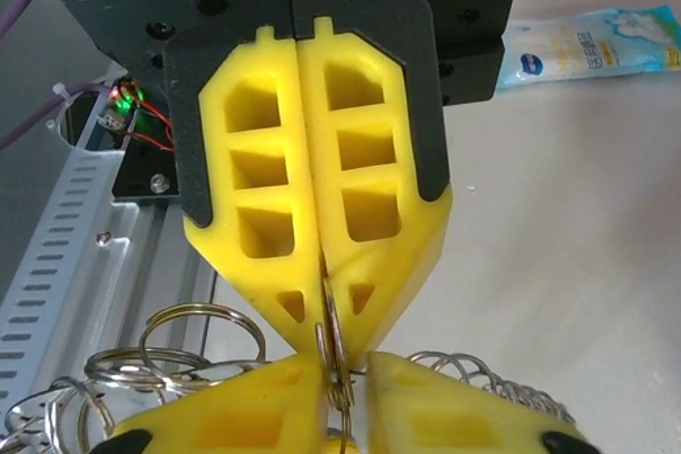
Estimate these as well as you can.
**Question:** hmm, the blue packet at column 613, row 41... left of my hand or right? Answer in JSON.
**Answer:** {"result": "right"}

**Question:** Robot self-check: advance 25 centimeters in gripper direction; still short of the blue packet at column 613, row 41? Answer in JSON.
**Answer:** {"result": true}

